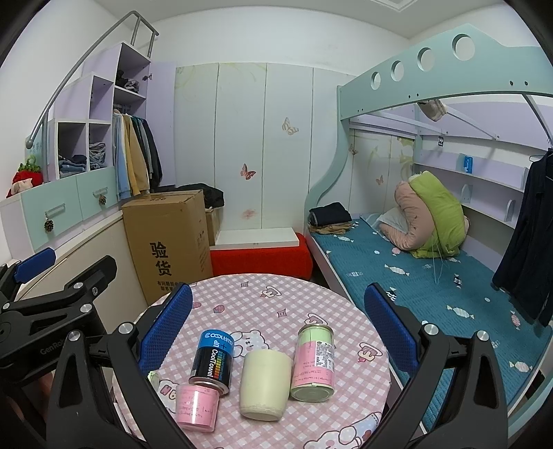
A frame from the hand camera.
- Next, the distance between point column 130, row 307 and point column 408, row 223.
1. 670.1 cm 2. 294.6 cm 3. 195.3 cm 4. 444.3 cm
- 3
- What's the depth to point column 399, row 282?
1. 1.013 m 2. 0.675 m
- 1
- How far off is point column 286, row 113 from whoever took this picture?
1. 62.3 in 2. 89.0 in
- 1
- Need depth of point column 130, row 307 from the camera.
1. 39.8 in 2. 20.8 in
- 1
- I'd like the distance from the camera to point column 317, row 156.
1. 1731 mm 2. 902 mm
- 1
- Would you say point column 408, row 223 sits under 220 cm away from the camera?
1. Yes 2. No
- 1
